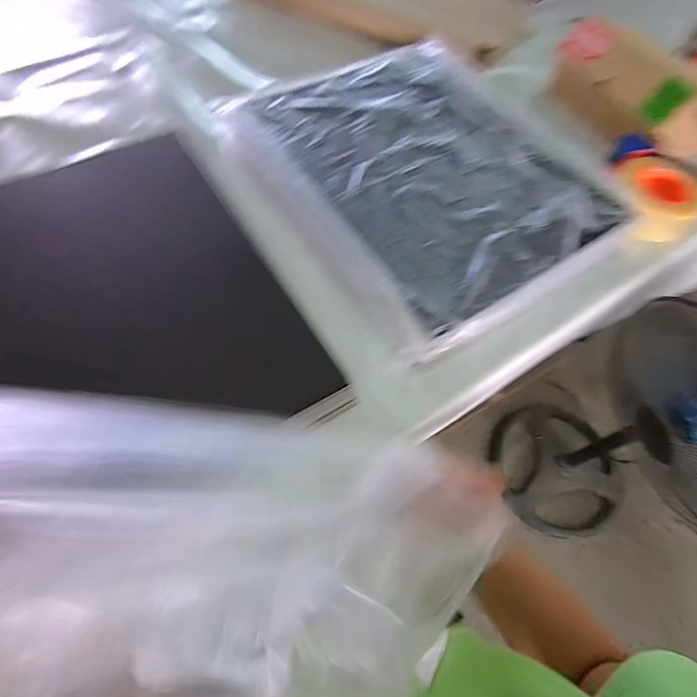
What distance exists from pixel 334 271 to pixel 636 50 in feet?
2.070

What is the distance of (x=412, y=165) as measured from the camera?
593mm

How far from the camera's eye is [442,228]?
0.538m

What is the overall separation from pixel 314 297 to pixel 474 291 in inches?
7.83

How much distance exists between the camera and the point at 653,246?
2.069 feet

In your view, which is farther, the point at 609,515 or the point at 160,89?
the point at 609,515

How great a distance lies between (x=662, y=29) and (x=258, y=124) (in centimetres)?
123.8

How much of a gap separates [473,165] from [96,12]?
1092 millimetres

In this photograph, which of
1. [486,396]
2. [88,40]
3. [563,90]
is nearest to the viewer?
[486,396]

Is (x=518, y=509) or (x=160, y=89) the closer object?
(x=160, y=89)

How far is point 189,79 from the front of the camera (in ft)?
2.736

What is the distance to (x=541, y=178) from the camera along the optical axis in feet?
1.903

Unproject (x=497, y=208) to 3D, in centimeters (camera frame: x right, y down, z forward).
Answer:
(20.9, -19.6, 55.7)

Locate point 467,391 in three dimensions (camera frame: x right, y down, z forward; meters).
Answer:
(0.149, 0.054, 0.496)

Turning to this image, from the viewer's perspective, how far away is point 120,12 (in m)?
1.023

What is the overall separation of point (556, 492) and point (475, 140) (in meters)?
1.063

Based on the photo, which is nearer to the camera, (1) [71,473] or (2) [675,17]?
(1) [71,473]

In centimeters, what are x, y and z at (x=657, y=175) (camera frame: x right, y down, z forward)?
(47.8, -26.9, 61.7)

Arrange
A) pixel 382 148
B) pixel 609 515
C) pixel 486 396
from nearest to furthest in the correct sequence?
pixel 486 396 → pixel 382 148 → pixel 609 515

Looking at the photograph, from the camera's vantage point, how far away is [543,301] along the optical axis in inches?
20.97

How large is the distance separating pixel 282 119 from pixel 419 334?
432 mm

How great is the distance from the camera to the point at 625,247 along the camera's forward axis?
1.853 feet

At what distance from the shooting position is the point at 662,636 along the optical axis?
1109mm
